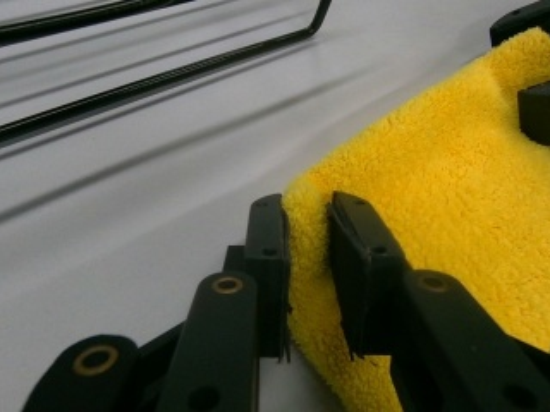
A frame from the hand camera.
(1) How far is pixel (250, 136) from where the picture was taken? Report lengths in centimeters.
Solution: It's roughly 12.8cm from the lens.
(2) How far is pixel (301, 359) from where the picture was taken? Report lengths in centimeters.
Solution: It's roughly 8.6cm from the lens.
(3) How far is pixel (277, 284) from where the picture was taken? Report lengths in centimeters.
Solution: It's roughly 7.0cm from the lens.
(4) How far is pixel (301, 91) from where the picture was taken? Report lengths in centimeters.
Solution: It's roughly 14.2cm from the lens.
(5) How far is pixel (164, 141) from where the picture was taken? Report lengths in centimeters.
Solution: It's roughly 12.0cm from the lens.
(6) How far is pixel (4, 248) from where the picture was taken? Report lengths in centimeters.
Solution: It's roughly 9.6cm from the lens.
